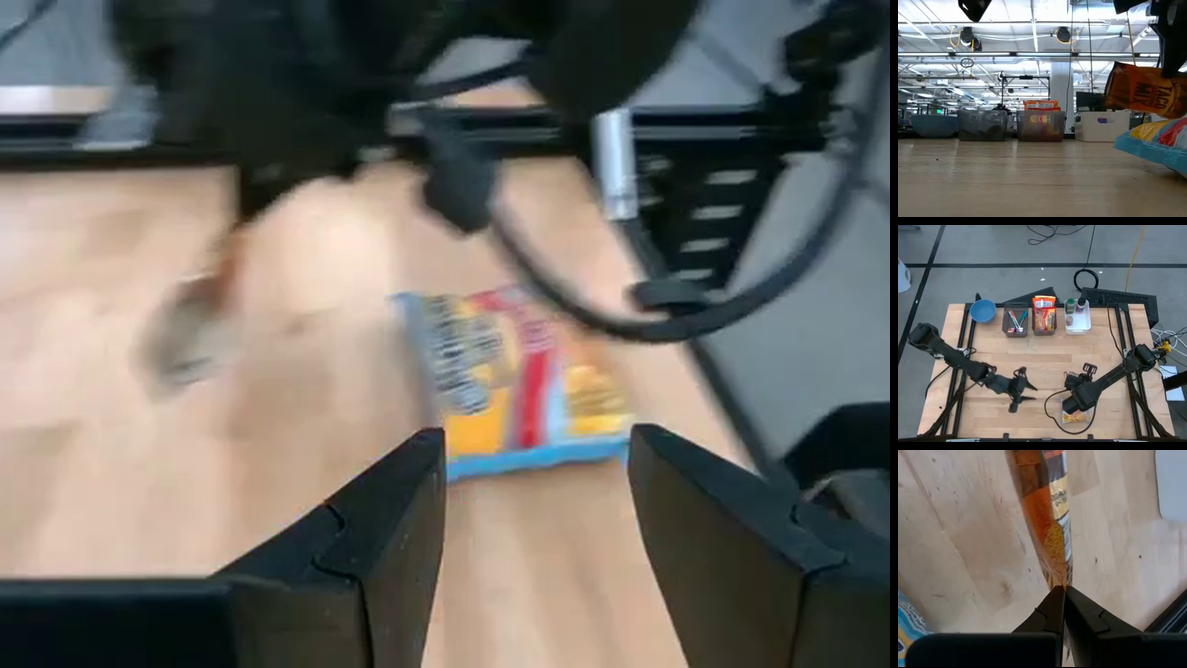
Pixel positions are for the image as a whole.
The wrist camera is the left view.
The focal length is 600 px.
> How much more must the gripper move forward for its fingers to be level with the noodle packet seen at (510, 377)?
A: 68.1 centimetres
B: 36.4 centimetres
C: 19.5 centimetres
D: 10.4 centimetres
C
